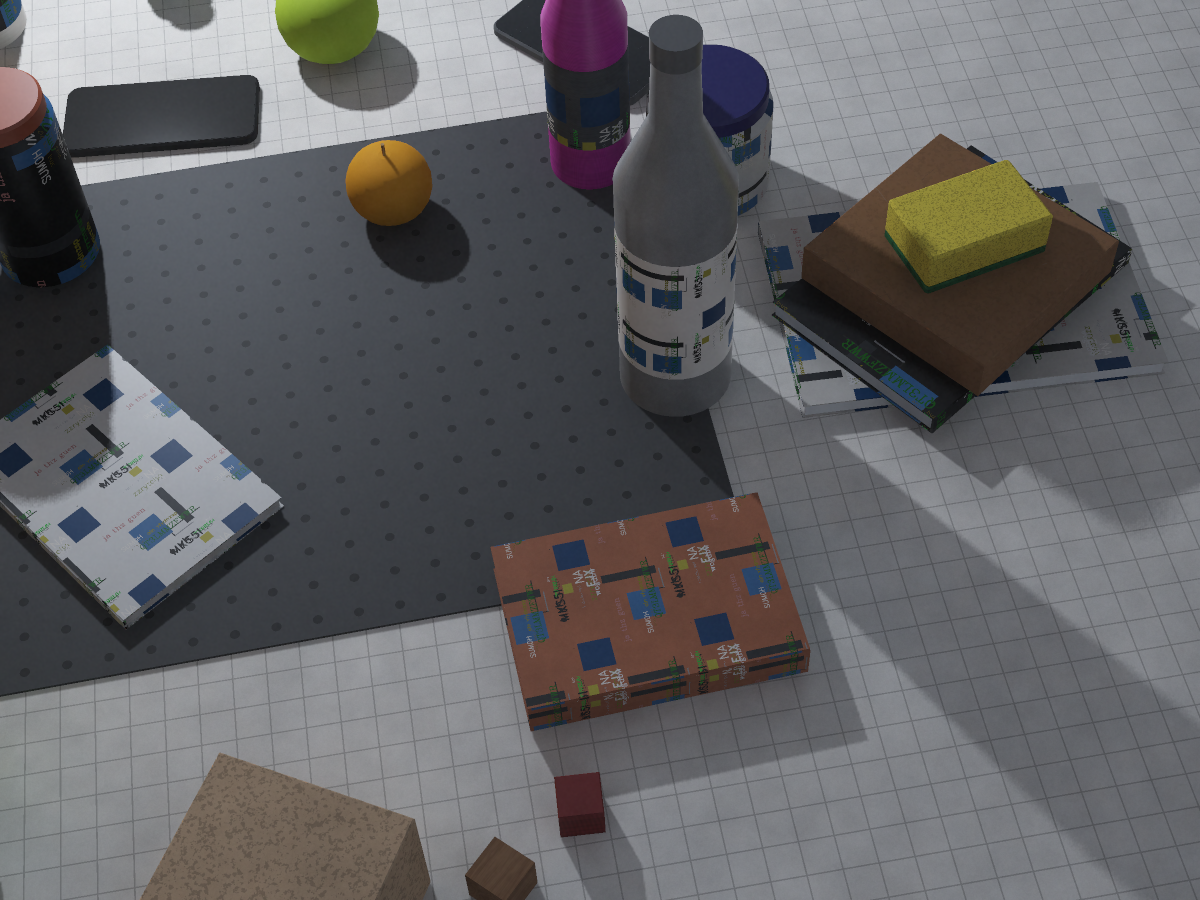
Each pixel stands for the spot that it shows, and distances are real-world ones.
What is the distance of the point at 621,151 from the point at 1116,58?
1.316 ft

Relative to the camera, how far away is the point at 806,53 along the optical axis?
1472 mm

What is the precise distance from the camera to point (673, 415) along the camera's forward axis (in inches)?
49.73

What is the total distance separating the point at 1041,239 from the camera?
1249 millimetres

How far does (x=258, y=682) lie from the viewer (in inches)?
45.53

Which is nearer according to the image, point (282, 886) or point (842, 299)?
point (282, 886)

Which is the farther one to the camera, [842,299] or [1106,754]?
[842,299]

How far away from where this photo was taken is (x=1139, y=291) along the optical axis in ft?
4.271

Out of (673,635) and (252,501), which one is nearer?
(673,635)

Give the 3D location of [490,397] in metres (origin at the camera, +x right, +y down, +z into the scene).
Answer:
(-0.074, -0.036, 1.279)

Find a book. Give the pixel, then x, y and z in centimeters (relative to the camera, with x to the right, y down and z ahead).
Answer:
[648,611], at (2.9, 9.8, 114.5)

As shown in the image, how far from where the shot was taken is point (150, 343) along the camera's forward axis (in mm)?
1316

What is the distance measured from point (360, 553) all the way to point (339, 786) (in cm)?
16.2

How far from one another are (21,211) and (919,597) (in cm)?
65.2

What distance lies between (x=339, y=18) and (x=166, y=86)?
149mm

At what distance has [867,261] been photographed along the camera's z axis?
126.3 cm

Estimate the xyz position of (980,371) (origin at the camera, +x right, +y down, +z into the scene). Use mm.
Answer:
(245, -50, 1214)

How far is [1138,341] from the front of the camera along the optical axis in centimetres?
127.6
